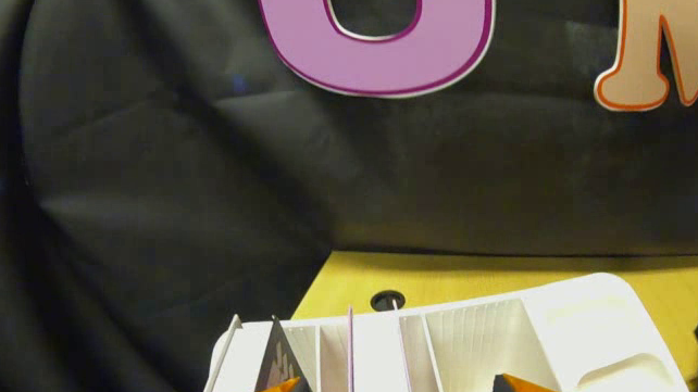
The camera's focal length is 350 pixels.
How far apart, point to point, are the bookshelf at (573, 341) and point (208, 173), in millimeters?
508 mm.
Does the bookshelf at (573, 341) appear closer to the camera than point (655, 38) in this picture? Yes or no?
Yes.
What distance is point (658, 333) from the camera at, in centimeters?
16.6 cm.
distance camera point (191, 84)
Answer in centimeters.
43.7 cm.
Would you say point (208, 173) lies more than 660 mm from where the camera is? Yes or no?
No.
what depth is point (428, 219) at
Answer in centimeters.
49.9 cm.
